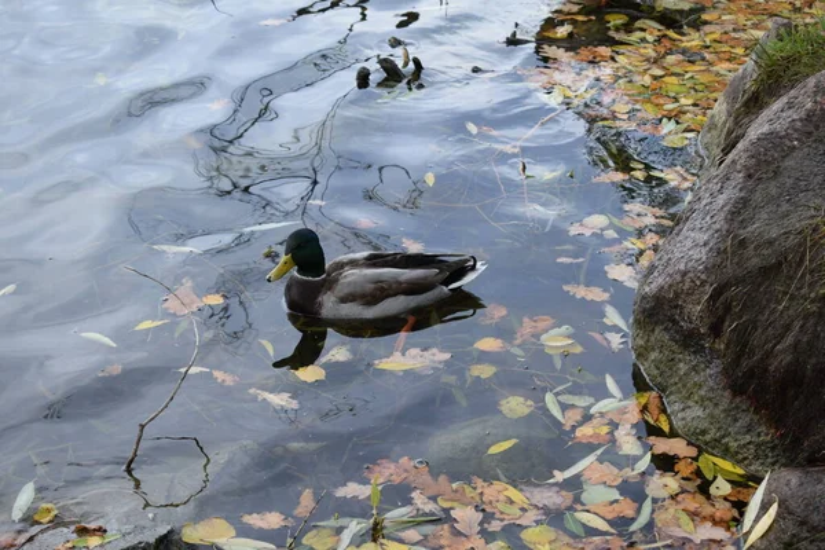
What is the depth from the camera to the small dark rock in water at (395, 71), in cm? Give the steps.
Edges: (377, 61), (418, 78)
Real size across the view ≈ 40.0 cm
Apparent size = sqrt((418 - 377)^2 + (78 - 61)^2) = 44 px
Focal length ≈ 1010 px
Depth = focal length * real size / apparent size = 1010 * 40.0 / 44 = 918.2 cm
